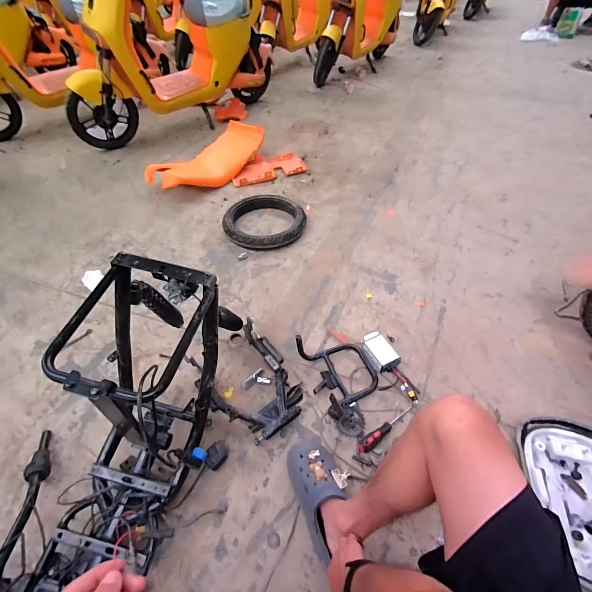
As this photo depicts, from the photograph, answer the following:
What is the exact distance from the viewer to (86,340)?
107.4cm

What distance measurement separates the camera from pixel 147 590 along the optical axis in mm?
665

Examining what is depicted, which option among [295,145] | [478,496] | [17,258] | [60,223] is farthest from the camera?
[295,145]

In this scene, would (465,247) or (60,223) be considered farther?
(60,223)

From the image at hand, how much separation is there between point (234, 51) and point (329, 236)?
5.077 ft

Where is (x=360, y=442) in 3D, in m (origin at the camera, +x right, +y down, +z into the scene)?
(0.170, 0.383, 0.842)

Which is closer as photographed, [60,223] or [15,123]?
[60,223]

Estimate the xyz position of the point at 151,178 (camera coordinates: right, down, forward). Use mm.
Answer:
(-704, -572, 1566)

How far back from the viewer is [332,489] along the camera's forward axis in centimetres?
71.7

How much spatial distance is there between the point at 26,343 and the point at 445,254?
1.56 m

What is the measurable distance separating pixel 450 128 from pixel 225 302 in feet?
6.44

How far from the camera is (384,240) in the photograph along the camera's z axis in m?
1.40

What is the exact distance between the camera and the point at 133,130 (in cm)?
206.8

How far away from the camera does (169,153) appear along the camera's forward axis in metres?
2.02

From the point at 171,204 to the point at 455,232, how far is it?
1.33 metres

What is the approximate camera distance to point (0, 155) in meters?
1.93

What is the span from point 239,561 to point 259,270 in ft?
2.95

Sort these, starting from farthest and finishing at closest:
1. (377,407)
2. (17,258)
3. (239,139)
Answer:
1. (239,139)
2. (17,258)
3. (377,407)

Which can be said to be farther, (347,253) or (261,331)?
(347,253)

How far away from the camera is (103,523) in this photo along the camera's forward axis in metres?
0.68

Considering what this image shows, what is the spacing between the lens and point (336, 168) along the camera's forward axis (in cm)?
181.3

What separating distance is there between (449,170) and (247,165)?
1.10 m

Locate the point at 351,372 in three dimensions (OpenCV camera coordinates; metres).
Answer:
(0.171, 0.236, 0.987)
